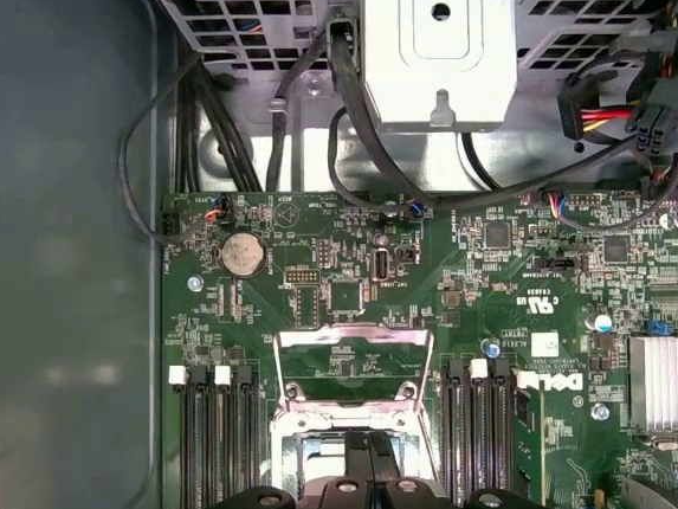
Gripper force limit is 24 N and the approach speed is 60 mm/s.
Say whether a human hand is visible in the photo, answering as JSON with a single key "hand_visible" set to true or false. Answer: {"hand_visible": false}
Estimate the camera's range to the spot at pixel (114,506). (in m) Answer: 0.182 meters
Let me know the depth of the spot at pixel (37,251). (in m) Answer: 0.133 meters
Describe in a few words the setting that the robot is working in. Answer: Inside an open computer chassis
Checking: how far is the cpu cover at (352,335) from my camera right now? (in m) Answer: 0.224 meters
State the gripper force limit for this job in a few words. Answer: 24 N
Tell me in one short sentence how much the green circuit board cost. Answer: I can't tell its price from a photo.
